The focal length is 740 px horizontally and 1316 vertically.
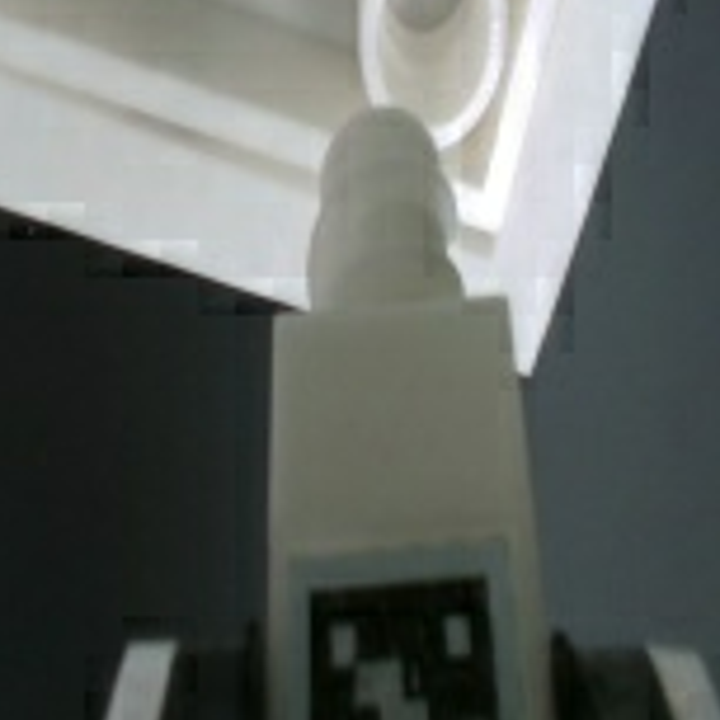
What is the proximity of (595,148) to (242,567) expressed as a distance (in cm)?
14.9

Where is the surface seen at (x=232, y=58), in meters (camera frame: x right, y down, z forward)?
(-0.030, -0.040, 0.173)

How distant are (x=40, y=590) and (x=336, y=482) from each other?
21.9cm

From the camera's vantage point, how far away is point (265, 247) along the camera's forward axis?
0.590ft

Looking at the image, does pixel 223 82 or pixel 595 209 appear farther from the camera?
pixel 595 209

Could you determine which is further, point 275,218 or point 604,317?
point 604,317

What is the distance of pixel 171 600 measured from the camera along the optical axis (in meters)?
0.269

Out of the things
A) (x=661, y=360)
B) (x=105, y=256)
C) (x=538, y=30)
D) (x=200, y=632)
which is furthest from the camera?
(x=200, y=632)

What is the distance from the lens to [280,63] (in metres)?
0.179

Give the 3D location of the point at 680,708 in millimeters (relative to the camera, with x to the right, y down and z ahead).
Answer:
(31, 19, 73)

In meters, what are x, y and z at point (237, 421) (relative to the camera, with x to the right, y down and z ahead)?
(-0.039, 0.011, 0.239)

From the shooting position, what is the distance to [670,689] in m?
0.075

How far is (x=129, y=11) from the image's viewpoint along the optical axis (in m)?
0.170

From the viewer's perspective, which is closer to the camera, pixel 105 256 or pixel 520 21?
pixel 520 21

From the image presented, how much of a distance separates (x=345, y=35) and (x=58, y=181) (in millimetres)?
72

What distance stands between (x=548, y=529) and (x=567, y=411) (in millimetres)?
31

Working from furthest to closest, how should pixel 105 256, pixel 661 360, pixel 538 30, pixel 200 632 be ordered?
pixel 200 632, pixel 661 360, pixel 105 256, pixel 538 30

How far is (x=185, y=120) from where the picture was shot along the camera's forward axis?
167mm

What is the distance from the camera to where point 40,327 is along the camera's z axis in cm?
22.2

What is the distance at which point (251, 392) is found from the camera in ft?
0.771

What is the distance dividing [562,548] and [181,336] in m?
0.140

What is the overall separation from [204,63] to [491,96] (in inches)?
2.66

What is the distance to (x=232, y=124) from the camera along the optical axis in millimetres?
168
